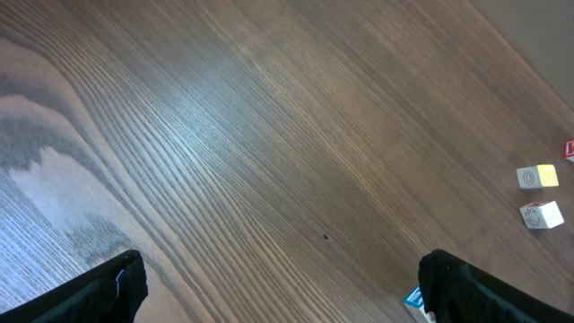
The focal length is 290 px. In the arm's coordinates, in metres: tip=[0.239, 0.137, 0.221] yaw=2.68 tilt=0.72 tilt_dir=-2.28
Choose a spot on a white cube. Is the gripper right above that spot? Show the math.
White cube: pixel (541, 215)
Spot straight below the gripper: (240, 242)
Offset right in the picture ~ 0.392 m
Offset up in the picture ~ 0.034 m
Picture right, in the arm's axes = (cos(yaw), sin(yaw)) = (cos(2.68), sin(2.68)) = (-0.895, 0.445)
Picture up, in the arm's axes = (-sin(yaw), cos(yaw)) = (-0.445, -0.895)
Move = offset right * picture right + offset up * picture up = 0.392 * (-0.895, 0.445) + 0.034 * (-0.445, -0.895) = (-0.366, 0.144) m
Goal = tip + move = (0.239, 0.137) + (-0.366, 0.144) = (-0.127, 0.281) m
Distance to move = sqrt((-0.366)**2 + 0.144**2) = 0.393 m
Lined up (within 0.02 m)? 0.393 >= 0.02, so no
